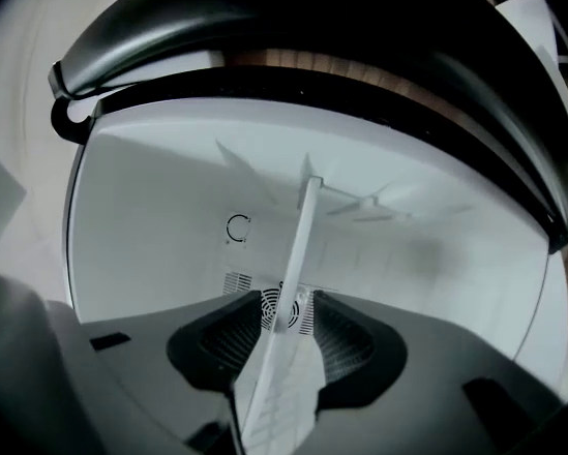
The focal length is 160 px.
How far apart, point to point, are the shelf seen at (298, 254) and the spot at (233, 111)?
7.5 cm
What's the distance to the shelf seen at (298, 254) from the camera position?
8.7 cm
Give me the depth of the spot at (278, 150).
6.0 cm
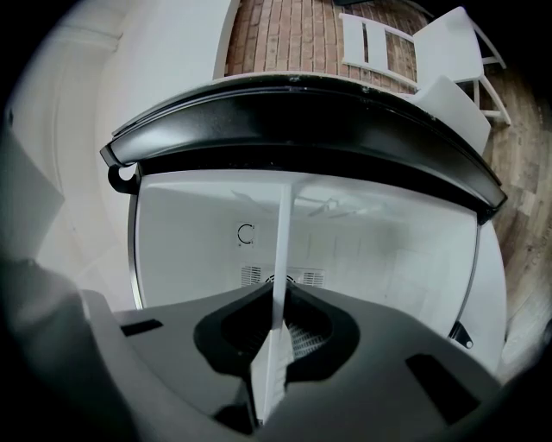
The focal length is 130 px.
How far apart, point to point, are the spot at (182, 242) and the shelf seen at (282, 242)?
15.2 cm
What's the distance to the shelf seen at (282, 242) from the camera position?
8.8 cm
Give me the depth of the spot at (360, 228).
27.2 cm
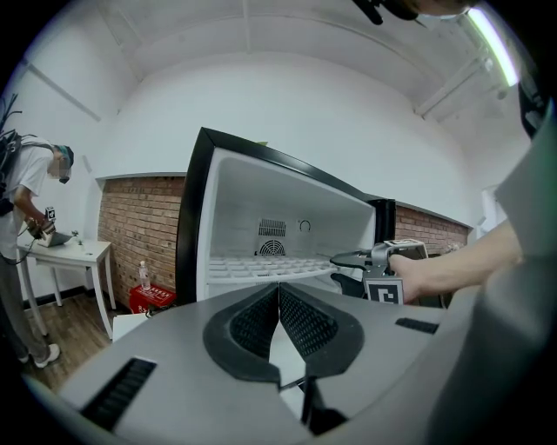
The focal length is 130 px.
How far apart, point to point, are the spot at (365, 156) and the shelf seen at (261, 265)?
100.7 cm
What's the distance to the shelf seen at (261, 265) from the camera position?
25.2 cm
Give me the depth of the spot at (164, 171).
72.2 cm
